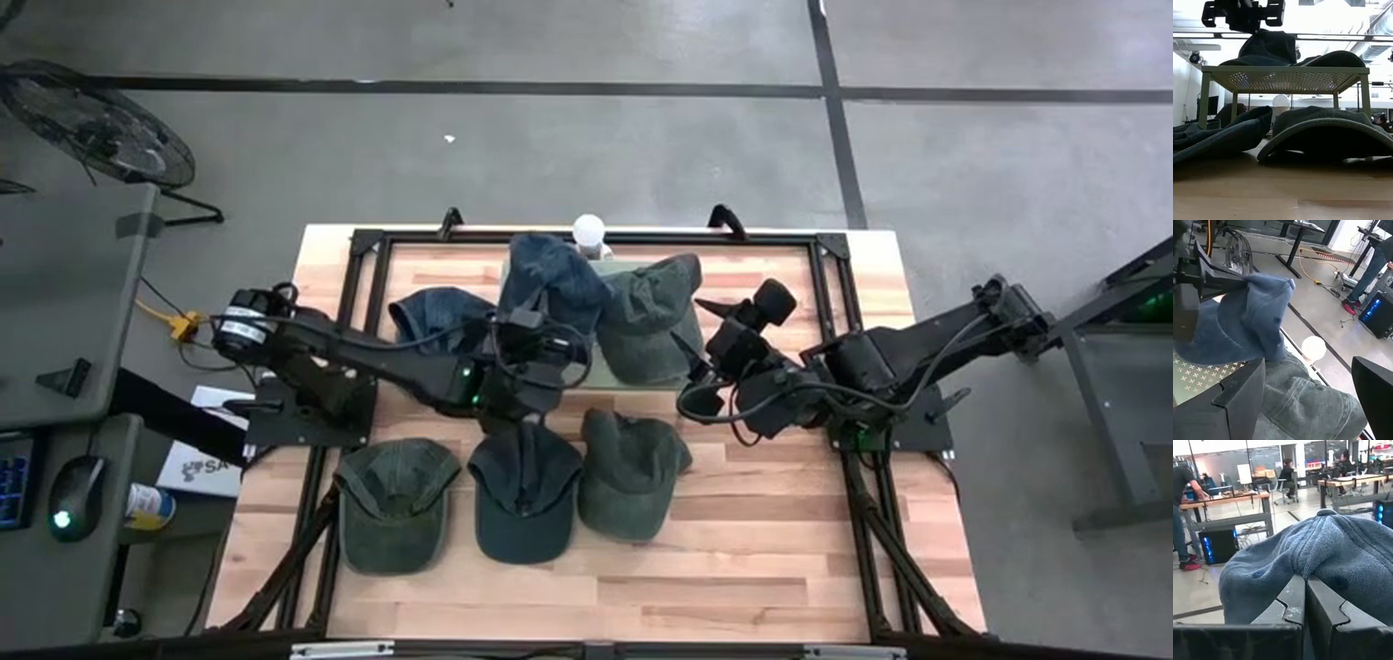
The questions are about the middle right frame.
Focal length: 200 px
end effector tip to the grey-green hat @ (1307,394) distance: 0.162 meters
